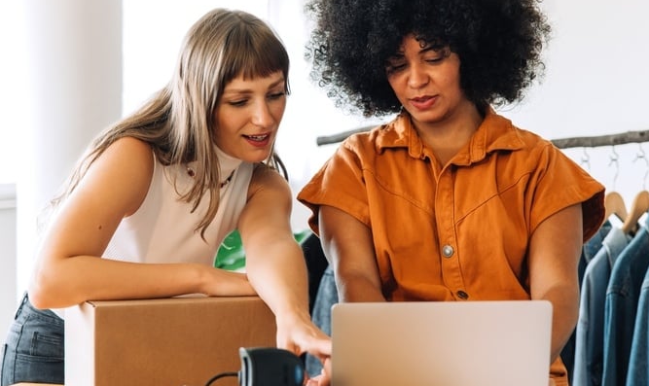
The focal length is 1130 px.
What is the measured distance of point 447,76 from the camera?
2058 millimetres

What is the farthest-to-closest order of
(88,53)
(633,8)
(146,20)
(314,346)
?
(146,20)
(633,8)
(88,53)
(314,346)

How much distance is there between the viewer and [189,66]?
203cm

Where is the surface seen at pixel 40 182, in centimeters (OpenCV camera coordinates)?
(-83, -3, 329)

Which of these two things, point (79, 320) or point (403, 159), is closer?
point (79, 320)

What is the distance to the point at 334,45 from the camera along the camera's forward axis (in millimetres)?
2287

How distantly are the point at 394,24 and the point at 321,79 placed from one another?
29cm

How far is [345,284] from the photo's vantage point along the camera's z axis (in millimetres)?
2028

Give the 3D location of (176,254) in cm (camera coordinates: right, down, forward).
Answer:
(-28, 11, 211)

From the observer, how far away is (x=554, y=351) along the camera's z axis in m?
1.96

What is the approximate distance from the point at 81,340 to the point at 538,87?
2761mm

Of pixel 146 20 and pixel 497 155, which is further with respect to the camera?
pixel 146 20

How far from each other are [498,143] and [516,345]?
621 millimetres

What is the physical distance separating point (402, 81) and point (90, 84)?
148 centimetres

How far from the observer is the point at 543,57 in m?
4.08

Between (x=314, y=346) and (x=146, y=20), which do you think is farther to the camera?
(x=146, y=20)

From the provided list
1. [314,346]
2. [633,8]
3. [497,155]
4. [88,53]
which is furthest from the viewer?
[633,8]

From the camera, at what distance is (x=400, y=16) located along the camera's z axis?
84.5 inches

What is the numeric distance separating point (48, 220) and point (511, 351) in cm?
99

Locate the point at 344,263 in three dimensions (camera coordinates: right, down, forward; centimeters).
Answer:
(4, 13, 206)

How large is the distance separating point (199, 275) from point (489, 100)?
2.49 feet

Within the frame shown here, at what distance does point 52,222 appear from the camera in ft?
6.35

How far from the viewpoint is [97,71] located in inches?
130
